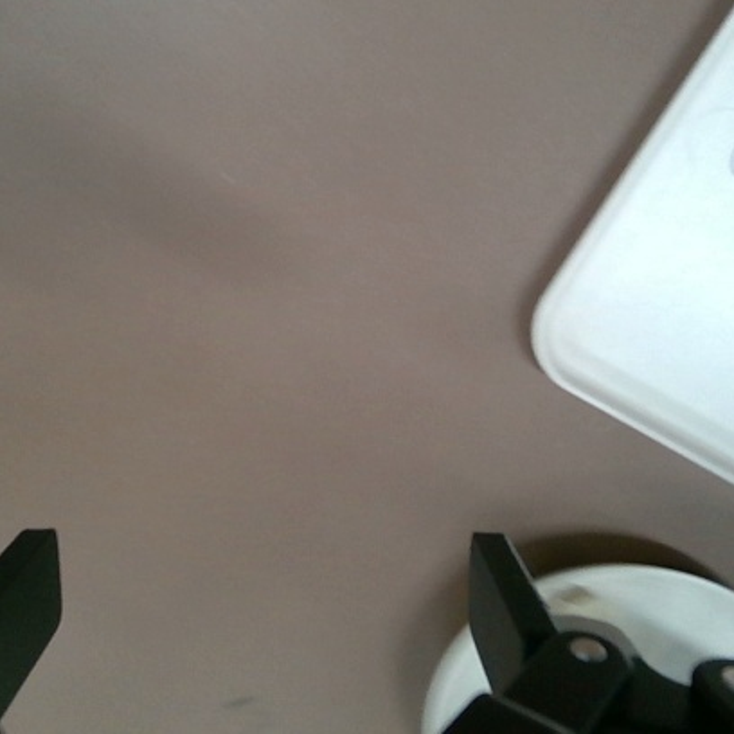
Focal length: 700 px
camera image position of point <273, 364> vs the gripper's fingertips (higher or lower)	higher
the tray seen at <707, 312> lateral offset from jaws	right: 19.6cm
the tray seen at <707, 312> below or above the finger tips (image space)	above
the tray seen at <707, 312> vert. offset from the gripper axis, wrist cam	up: 4.7cm
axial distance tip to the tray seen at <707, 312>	16.3cm
